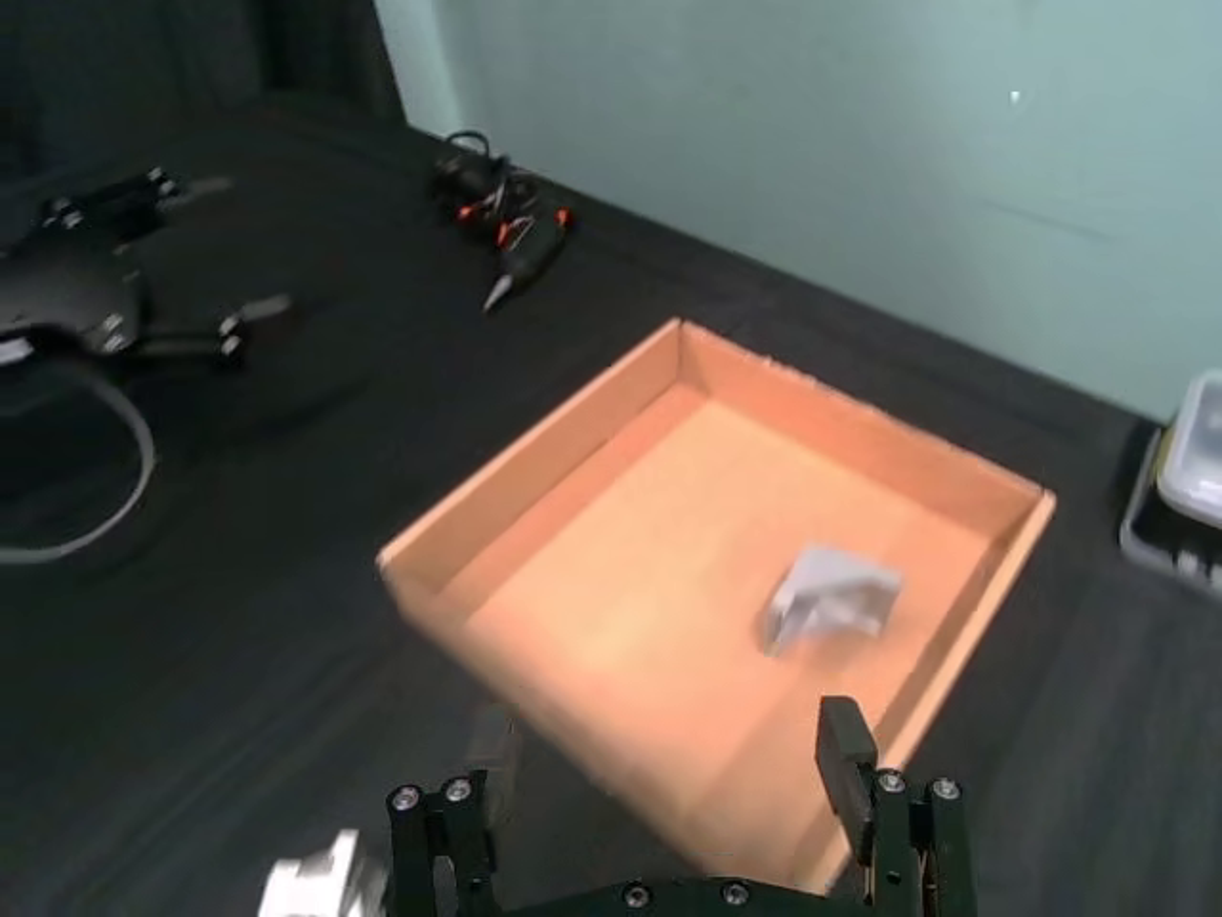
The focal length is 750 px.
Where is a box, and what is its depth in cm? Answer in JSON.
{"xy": [518, 501], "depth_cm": 35.7}
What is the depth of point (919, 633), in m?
0.32
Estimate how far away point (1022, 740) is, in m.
0.28
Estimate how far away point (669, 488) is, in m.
0.37
